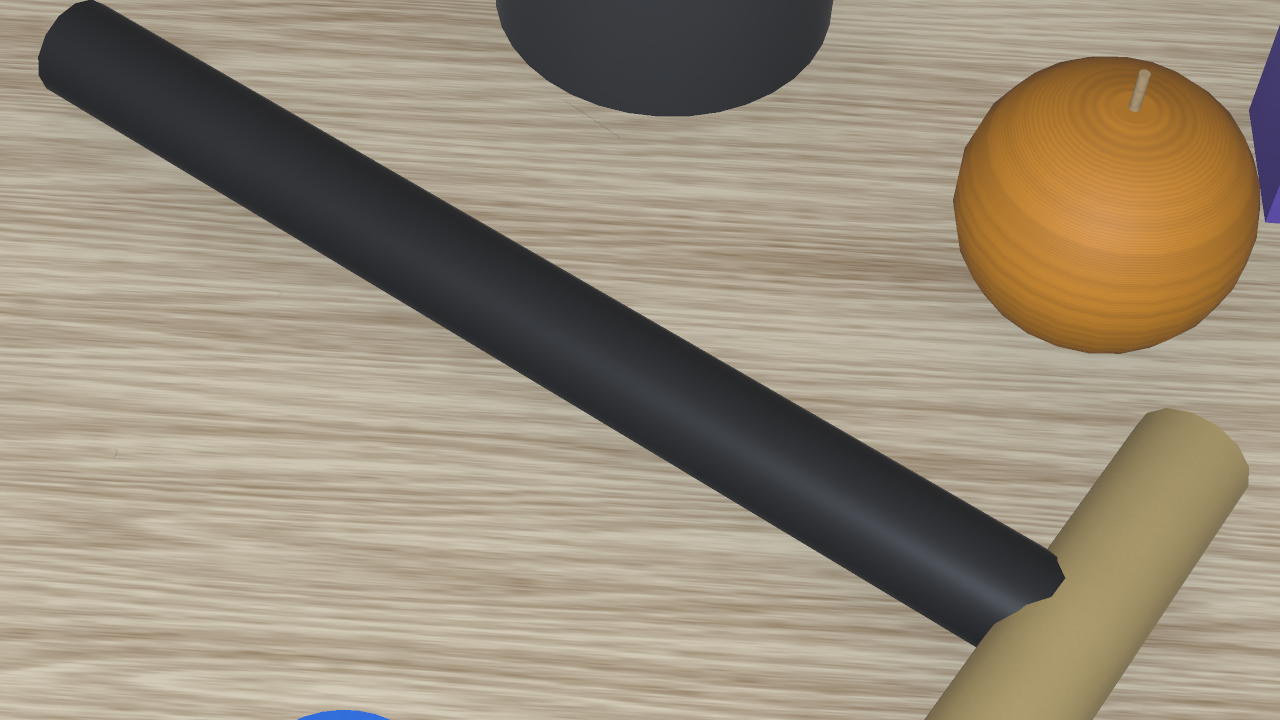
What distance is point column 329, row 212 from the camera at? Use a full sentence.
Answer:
Relative to the camera, point column 329, row 212 sits at a depth of 19.9 inches.
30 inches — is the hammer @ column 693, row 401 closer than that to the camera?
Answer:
yes
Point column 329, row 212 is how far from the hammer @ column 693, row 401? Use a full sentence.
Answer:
The real-world distance between the hammer @ column 693, row 401 and point column 329, row 212 is approximately 3.8 inches.
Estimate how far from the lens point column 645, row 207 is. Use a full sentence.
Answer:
Relative to the camera, point column 645, row 207 sits at a depth of 21.2 inches.
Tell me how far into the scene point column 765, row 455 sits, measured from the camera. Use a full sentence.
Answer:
The distance from the camera to point column 765, row 455 comes out to 18.3 inches.
